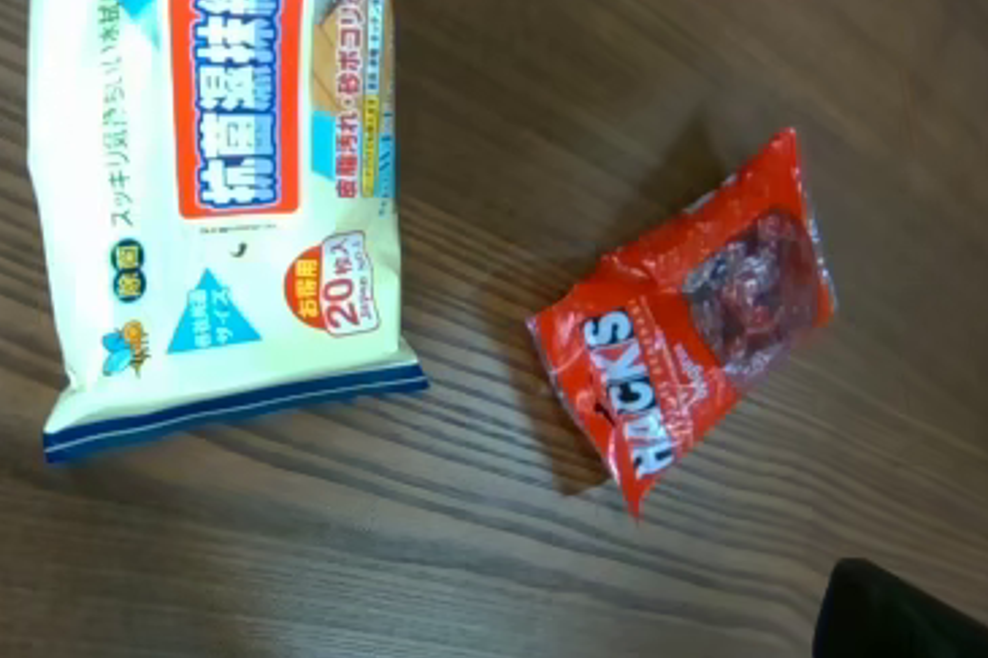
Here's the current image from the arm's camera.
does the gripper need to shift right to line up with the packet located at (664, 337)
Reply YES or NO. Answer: YES
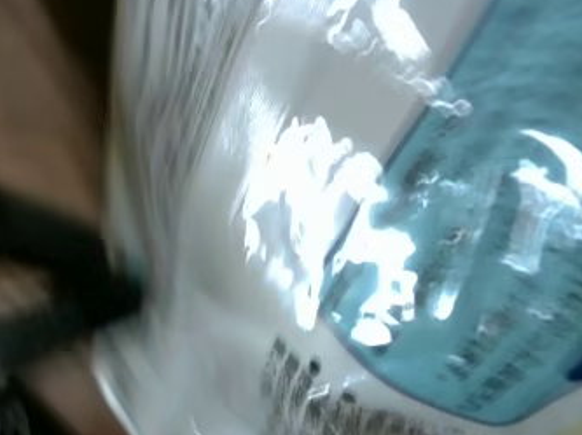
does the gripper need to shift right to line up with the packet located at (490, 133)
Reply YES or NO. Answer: YES
